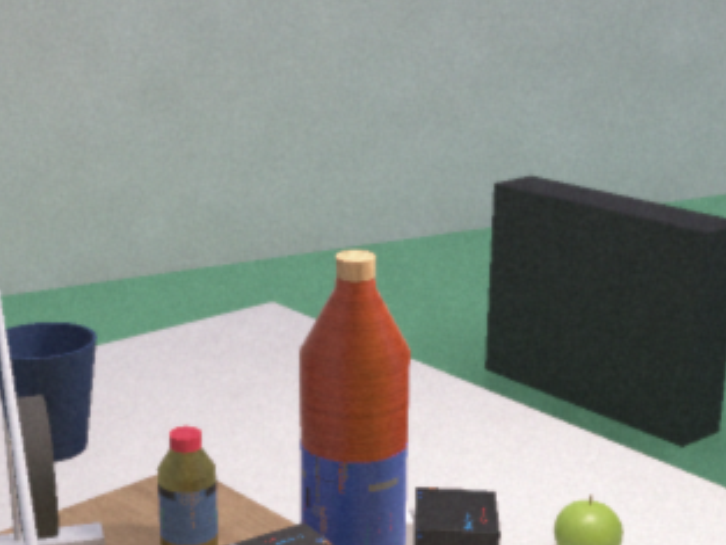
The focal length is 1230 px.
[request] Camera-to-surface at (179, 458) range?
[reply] 43.0 inches.
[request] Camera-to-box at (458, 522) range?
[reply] 44.9 inches.
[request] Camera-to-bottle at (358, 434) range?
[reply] 37.6 inches.
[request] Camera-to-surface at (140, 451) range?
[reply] 52.5 inches.
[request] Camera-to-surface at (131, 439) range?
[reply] 53.6 inches.
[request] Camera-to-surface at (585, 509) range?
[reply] 44.0 inches.
